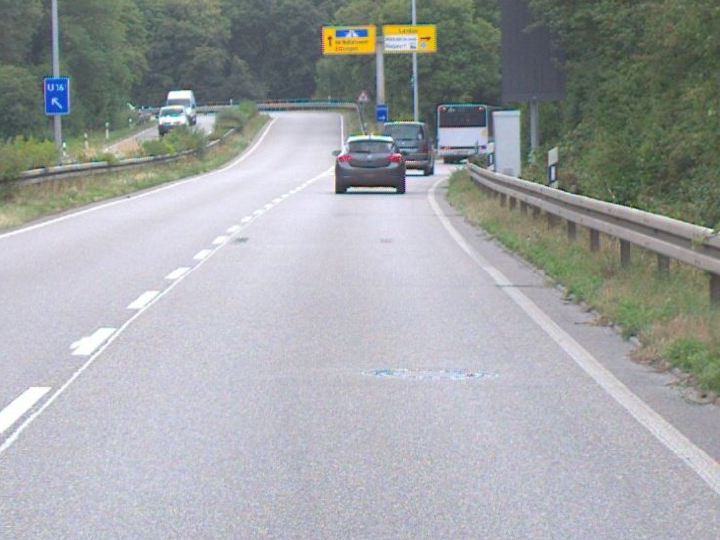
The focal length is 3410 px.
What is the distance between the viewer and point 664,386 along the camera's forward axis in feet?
68.1

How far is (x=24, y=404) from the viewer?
19.1 m

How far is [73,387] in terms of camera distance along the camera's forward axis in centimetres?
2004

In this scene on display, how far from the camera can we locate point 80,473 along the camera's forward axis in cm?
1535

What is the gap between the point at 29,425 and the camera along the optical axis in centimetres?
1765

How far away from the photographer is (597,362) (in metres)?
22.8
